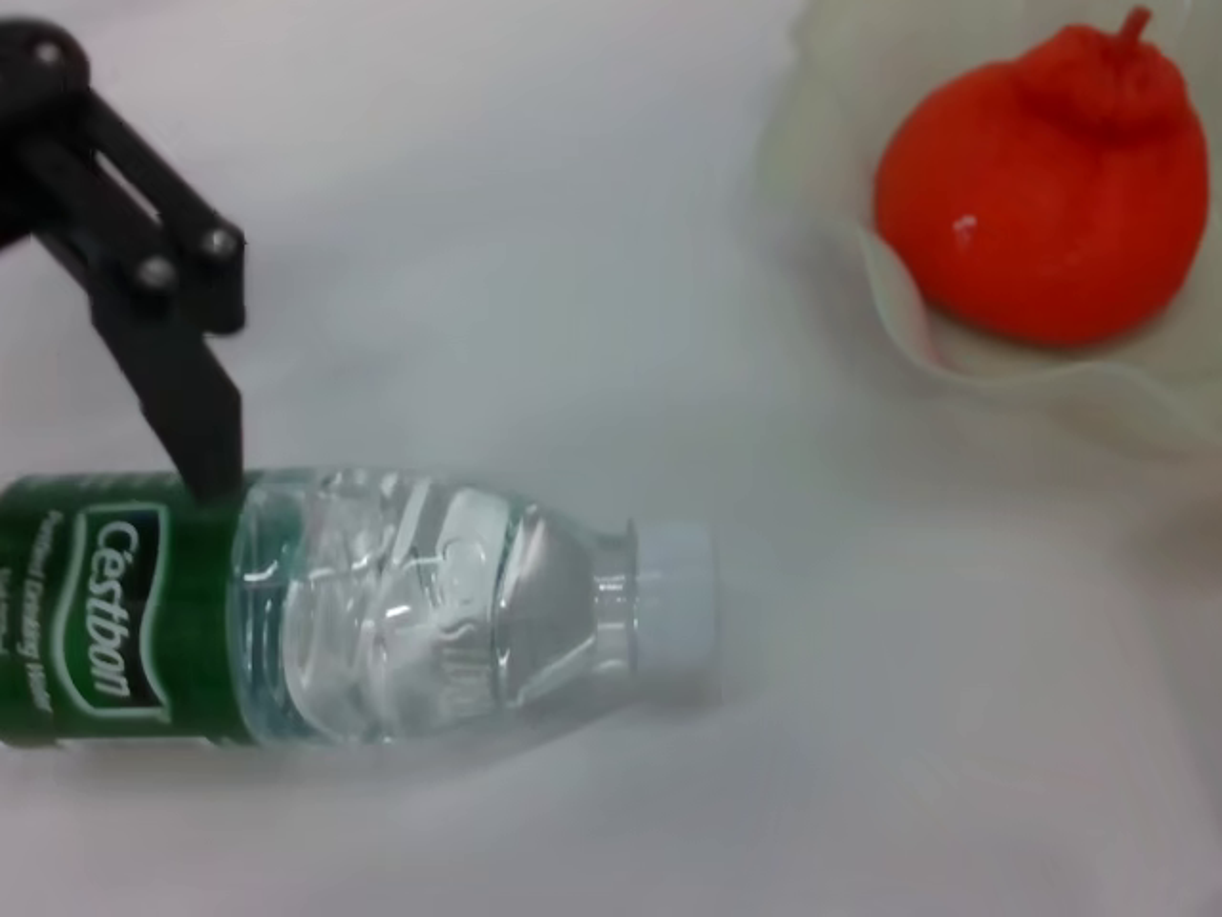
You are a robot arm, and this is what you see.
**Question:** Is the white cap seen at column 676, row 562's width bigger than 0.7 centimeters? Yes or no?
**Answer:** Yes

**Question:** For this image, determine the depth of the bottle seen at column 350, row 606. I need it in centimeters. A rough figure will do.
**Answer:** 23 centimeters

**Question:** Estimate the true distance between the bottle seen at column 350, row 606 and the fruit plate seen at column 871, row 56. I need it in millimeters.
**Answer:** 231 millimeters

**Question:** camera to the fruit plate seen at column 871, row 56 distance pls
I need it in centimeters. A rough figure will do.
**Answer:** 35 centimeters

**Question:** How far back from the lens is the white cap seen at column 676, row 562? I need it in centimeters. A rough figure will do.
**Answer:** 24 centimeters

